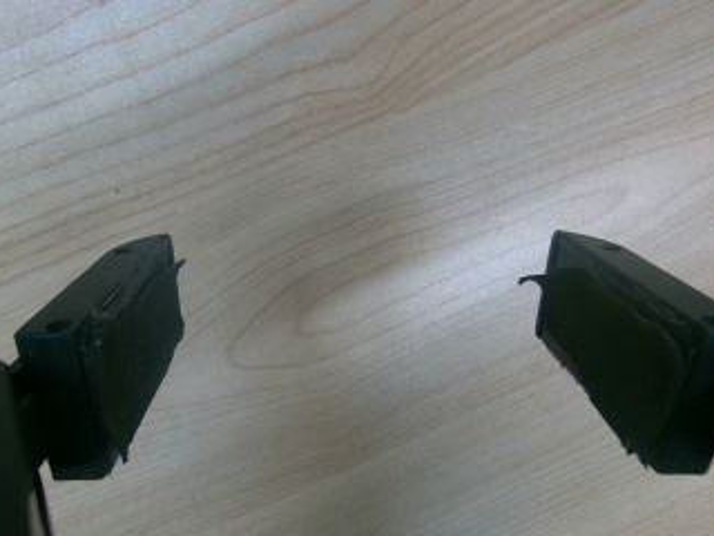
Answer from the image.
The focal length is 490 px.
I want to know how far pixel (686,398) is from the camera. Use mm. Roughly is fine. About 71 mm from the camera.
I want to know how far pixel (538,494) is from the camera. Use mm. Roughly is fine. Looks like 161 mm.
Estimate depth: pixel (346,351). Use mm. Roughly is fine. I'd estimate 144 mm.
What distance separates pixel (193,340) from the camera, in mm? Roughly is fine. Maybe 137 mm.
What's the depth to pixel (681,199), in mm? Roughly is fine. About 153 mm from the camera.
